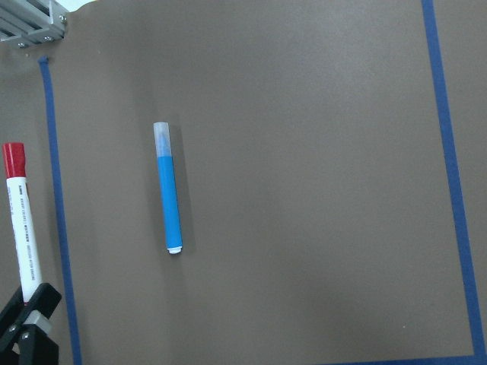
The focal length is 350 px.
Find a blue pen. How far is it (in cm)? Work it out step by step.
Position in the image: (161, 128)
Endpoints: (161, 123), (175, 253)
Size in pixels = sqrt((175 - 161)^2 + (253 - 123)^2) = 131 px
Physical size: about 13.3 cm
Distance from the camera = focal length * physical size / size in pixels = 350 * 13.3 / 131 = 35.5 cm
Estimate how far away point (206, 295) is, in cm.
35.4
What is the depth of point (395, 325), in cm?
32.3
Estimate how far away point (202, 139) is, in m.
0.36
